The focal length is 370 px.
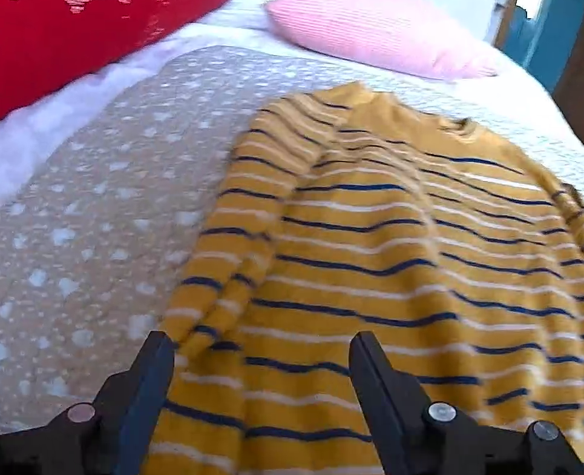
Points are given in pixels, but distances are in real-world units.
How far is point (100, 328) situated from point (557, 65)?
11.930 feet

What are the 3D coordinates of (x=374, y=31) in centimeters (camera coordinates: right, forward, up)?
(13.5, 51.5, 32.3)

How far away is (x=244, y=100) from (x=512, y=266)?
13.25 inches

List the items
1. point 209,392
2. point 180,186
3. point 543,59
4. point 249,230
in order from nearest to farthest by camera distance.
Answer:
point 209,392 → point 249,230 → point 180,186 → point 543,59

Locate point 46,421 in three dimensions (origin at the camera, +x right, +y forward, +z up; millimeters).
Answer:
(-126, 146, -97)

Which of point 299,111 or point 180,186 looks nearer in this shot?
point 180,186

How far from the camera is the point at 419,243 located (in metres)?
0.258

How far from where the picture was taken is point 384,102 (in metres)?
0.437

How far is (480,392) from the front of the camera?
0.181 metres

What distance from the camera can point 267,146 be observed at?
307 mm

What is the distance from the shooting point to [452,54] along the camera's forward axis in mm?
522

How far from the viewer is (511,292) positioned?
244mm

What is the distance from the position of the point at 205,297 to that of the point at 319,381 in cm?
7.4

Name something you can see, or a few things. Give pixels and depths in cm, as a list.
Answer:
- beige-and-white quilted bedspread [72, 259]: 21.5 cm
- pink ribbed pillow [377, 28]: 50.9 cm

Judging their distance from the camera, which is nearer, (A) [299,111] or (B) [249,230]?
(B) [249,230]

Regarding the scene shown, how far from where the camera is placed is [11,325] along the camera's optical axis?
17.3 centimetres

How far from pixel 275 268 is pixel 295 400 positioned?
0.082m

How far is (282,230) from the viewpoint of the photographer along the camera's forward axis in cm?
24.3
